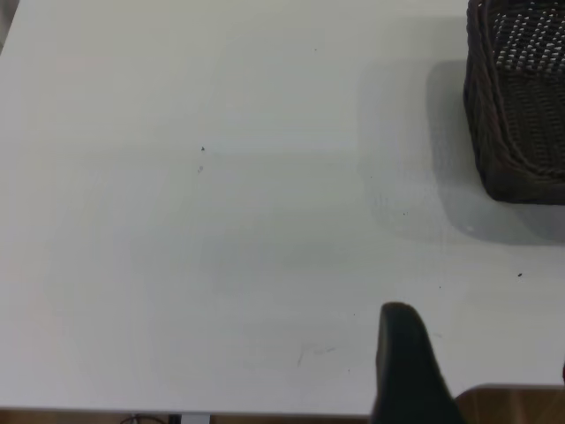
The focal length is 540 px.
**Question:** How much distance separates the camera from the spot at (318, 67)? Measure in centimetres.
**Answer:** 54.4 centimetres

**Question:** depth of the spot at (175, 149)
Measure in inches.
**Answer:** 19.5 inches

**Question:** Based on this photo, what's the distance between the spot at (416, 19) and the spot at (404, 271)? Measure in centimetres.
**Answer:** 28.7 centimetres

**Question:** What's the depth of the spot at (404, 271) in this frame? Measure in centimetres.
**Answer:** 44.7 centimetres

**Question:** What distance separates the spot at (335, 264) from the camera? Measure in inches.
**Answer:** 17.7 inches

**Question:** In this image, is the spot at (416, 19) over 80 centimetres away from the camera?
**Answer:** No

